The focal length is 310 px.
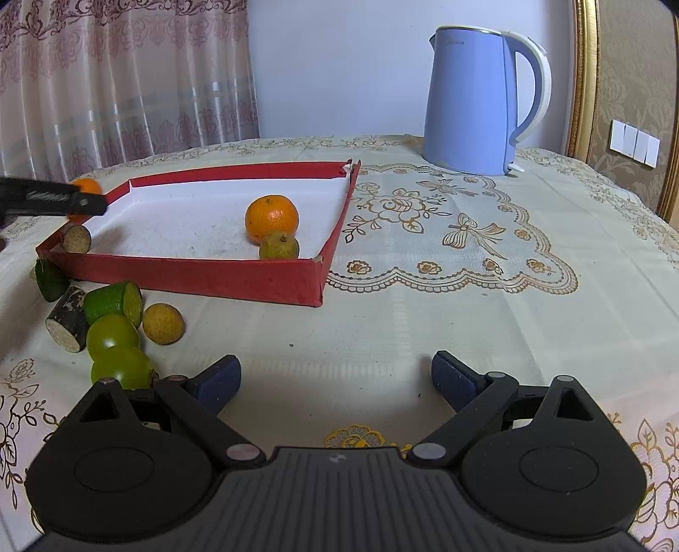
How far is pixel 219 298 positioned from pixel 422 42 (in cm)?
105.5

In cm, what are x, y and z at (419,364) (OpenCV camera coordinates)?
(4.3, 4.3, 15.8)

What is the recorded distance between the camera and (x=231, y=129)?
1211mm

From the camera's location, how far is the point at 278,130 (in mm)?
1242

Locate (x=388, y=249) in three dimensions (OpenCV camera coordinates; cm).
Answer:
(4.1, -2.6, 25.0)

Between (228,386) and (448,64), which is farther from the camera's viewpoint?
(448,64)

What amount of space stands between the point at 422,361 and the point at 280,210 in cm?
15.2

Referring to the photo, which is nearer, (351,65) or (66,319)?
(66,319)

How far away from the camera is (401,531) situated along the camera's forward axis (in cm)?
3.6

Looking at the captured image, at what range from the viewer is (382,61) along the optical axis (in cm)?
89.6

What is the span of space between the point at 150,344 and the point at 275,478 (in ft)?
0.534

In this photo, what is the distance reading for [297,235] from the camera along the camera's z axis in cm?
26.6

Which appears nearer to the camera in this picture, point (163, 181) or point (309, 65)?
point (163, 181)

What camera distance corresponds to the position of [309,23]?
90.1 cm

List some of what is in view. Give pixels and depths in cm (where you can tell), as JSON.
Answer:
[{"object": "brown fruit", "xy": [163, 324], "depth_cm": 16.2}, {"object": "lace-patterned tablecloth", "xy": [446, 263]}, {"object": "blue electric kettle", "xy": [479, 99], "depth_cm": 35.9}]

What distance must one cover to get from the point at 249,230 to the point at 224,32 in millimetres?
1278

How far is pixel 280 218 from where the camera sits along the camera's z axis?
0.236 metres

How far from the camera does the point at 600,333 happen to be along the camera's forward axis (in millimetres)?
161
